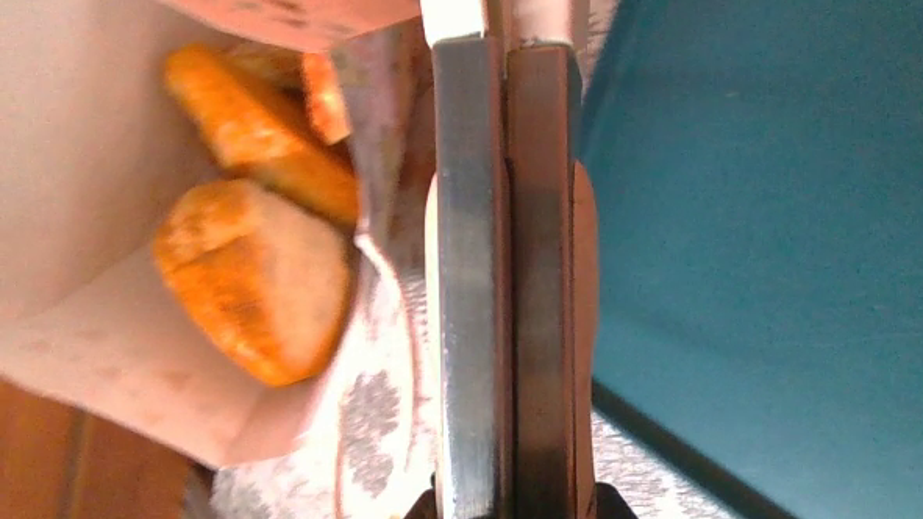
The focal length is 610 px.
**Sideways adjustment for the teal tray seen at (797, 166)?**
Something like 0.106 metres to the right.

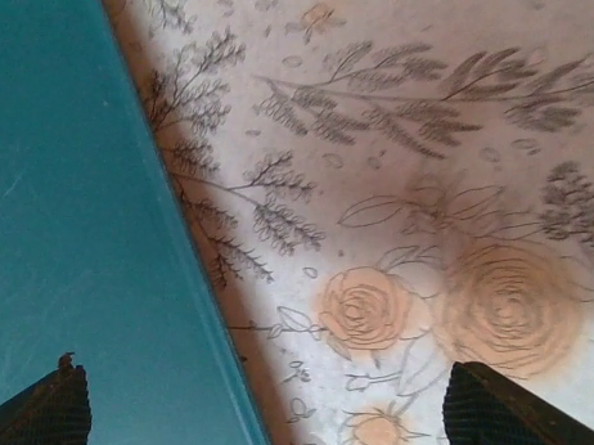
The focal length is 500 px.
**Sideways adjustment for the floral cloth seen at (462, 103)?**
Something like 0.060 metres to the right.

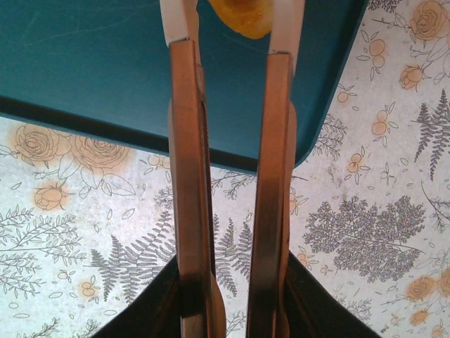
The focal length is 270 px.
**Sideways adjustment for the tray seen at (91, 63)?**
Something like 0.086 metres to the left.

